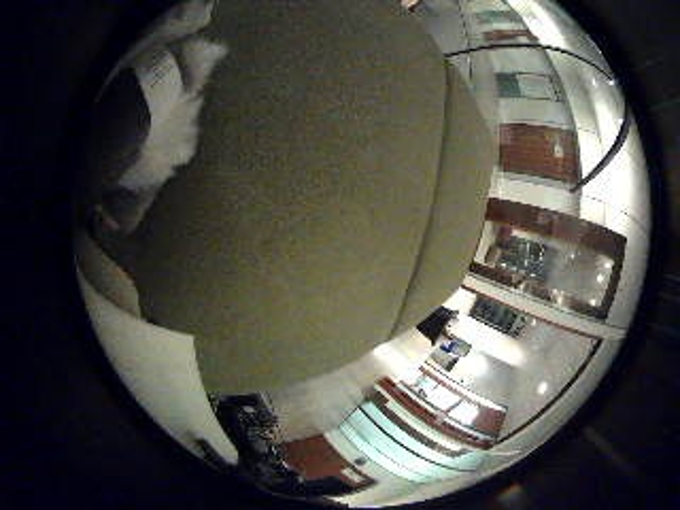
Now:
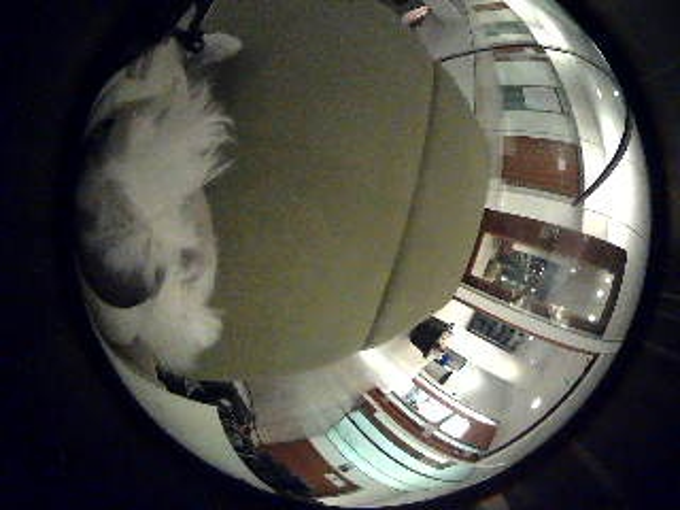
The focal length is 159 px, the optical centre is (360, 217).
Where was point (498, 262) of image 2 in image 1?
[498, 248]
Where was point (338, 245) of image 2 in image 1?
[367, 252]
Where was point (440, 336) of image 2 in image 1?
[446, 324]
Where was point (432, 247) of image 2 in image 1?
[445, 242]
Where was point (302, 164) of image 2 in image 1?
[333, 175]
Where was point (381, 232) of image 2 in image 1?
[403, 234]
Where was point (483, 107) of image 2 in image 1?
[479, 94]
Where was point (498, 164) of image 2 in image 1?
[496, 152]
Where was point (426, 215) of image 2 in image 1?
[440, 213]
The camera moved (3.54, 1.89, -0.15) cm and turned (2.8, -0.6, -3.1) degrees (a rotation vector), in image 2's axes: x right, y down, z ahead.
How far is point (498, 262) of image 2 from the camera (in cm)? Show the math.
Same point in image 1: (498, 248)
Lens distortion: too large to triangulate
Depth by eye ~ 379.6 cm
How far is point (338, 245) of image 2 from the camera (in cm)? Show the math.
Same point in image 1: (367, 252)
Lens distortion: small
With the camera's turn undone = (367, 252) rotated by (-2.8, 0.6, 3.1) degrees = (367, 261)
Parallax in x = 367 - 338 = 29 px
Pixels from centre = 367 - 360 = 7 px
Depth = (focal length * move right - pixels from centre * move ahead) / parallax = (159 * 3.54 - 7 * (-0.15)) / 29 = (562.86 - (-1.05)) / 29 = 563.91 / 29 = 19.4 cm
